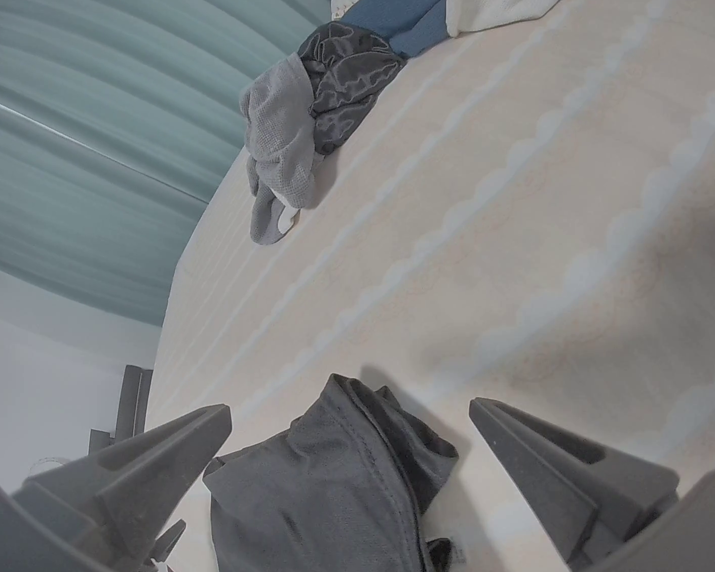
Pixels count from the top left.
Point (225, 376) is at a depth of 335 millimeters.
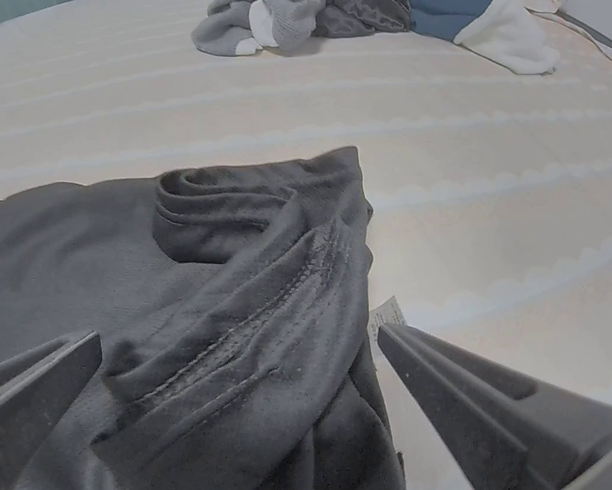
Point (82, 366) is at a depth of 72 millimeters.
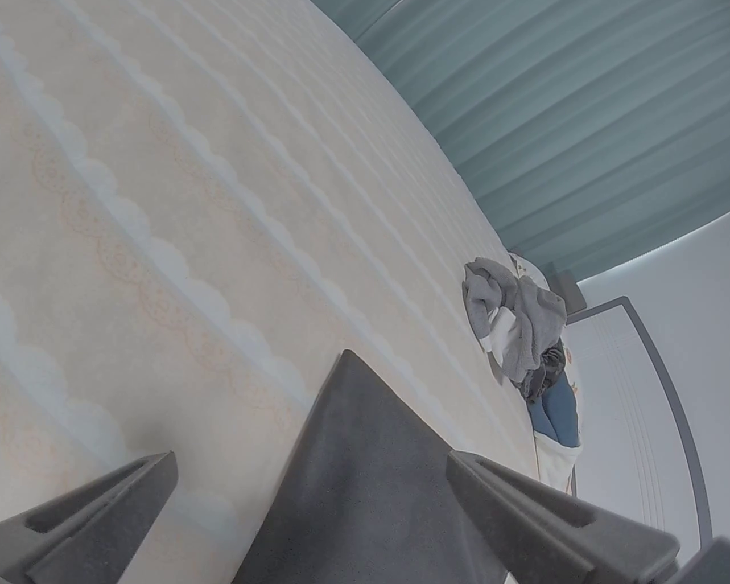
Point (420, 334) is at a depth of 286 millimeters.
